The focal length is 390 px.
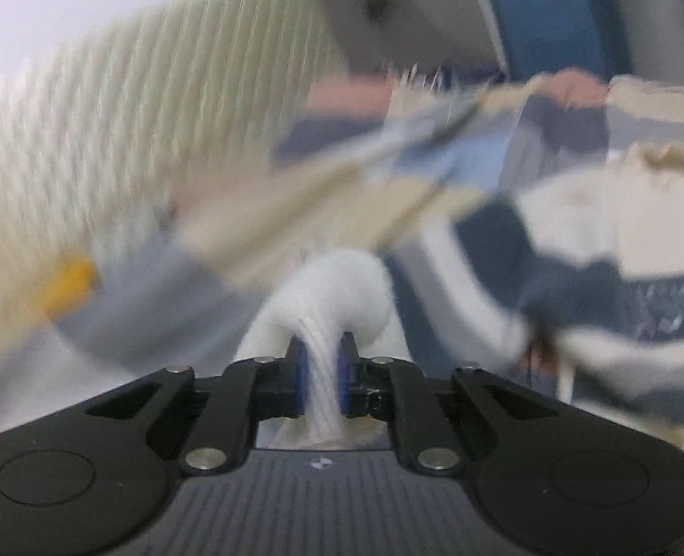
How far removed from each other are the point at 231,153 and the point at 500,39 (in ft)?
3.57

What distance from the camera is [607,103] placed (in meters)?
0.55

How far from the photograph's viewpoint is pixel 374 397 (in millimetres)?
101

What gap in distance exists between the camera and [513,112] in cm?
63.4

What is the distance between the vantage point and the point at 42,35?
1.807ft

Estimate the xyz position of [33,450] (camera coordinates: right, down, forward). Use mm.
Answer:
(-54, 33, 49)

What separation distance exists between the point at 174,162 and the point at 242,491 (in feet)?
2.71

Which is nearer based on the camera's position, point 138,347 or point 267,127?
point 138,347

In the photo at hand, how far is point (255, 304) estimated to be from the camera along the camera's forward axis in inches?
16.80

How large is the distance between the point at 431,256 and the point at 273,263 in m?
0.19

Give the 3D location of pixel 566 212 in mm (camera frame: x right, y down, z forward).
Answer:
(244, -67, 372)

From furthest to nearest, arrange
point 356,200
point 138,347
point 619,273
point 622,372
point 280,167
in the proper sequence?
point 280,167 > point 356,200 > point 138,347 > point 619,273 > point 622,372

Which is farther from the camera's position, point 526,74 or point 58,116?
point 526,74

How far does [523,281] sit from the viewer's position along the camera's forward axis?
0.34 metres

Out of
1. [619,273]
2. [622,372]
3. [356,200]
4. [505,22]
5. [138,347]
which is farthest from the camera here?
[505,22]

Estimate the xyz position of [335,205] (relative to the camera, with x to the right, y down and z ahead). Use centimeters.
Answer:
(-0.8, -9.5, 50.8)

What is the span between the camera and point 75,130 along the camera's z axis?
585 mm

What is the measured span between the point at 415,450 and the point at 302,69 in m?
1.11

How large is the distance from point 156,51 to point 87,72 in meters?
0.16

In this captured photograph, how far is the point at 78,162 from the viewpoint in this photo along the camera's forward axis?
0.60m

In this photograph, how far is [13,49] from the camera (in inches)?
19.91

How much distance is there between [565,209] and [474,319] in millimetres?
172

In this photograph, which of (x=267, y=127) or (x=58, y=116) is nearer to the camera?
(x=58, y=116)
